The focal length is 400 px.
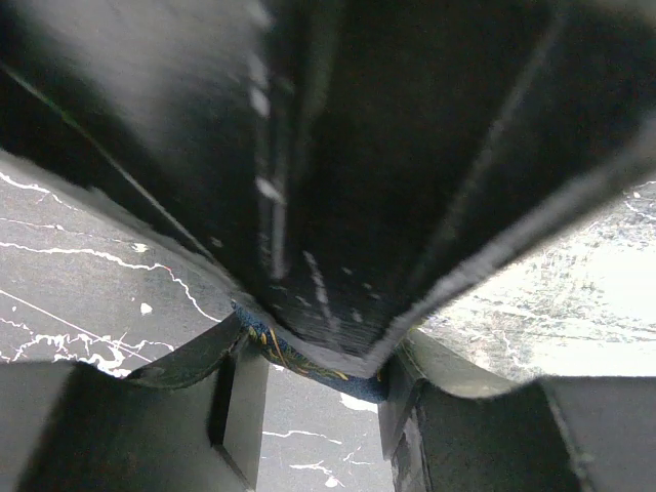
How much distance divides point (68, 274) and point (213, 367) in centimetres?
11.3

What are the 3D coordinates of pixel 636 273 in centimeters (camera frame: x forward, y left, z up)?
(15.3, -11.8, -0.9)

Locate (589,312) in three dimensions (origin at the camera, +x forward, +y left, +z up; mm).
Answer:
(160, -105, -25)

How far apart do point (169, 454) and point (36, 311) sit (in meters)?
0.169

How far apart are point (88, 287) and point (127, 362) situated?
0.123 feet

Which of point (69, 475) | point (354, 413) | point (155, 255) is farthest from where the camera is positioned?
point (354, 413)

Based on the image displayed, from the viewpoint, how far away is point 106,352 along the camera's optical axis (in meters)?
0.170

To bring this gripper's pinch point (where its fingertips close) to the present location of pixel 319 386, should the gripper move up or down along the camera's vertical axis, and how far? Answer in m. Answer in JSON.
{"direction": "down", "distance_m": 0.041}

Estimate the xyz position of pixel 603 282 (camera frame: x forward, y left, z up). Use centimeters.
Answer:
(15.4, -10.7, -1.3)

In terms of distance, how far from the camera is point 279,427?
7.5cm

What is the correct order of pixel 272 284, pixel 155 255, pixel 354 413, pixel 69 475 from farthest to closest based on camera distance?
pixel 354 413 > pixel 155 255 > pixel 272 284 > pixel 69 475

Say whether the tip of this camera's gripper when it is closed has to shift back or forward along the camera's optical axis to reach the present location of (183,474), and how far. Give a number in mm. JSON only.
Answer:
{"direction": "back", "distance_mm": 114}

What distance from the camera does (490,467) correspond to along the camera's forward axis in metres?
0.032

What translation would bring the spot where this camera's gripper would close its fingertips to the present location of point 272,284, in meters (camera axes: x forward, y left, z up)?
(-0.084, 0.007, 0.014)

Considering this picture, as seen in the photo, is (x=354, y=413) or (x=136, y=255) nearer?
(x=136, y=255)

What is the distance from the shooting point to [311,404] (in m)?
0.179

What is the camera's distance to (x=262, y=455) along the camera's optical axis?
0.203 feet

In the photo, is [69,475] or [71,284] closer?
[69,475]

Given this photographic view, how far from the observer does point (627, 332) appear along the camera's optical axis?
0.537ft

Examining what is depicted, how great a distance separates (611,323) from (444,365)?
0.400ft

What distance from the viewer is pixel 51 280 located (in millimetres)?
156

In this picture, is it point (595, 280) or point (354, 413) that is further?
point (354, 413)

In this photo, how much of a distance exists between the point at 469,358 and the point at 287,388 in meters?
0.106

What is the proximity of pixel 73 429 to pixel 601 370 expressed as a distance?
20.0 centimetres

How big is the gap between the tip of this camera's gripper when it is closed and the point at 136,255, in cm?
7.4

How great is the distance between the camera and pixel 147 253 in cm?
15.1

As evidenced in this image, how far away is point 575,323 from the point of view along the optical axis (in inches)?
6.38
